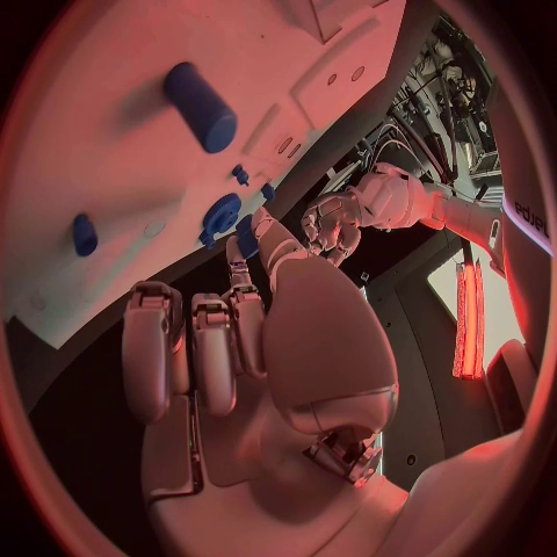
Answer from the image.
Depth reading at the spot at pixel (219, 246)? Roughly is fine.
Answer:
About 36cm
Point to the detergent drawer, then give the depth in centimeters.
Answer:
Not in the image
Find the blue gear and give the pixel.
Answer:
(221, 215)
